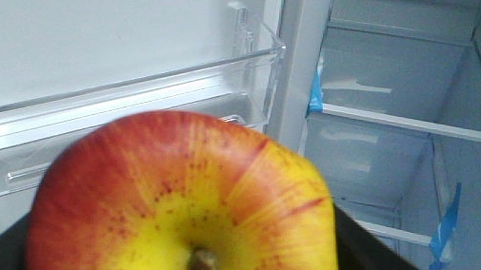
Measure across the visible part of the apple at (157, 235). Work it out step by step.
True span ≈ 5.8 cm
Opposite edges: (28, 235), (334, 235)
Span in pixels = 334 - 28 = 306 px
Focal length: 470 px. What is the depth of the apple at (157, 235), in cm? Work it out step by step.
Distance = focal length * true span / span in pixels = 470 * 5.8 / 306 = 8.9 cm
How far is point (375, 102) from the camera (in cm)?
111.3
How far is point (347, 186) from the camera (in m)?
1.28
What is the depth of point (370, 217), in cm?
126.6
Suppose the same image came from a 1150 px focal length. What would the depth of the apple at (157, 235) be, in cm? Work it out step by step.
Distance = focal length * true span / span in pixels = 1150 * 5.8 / 306 = 21.8 cm
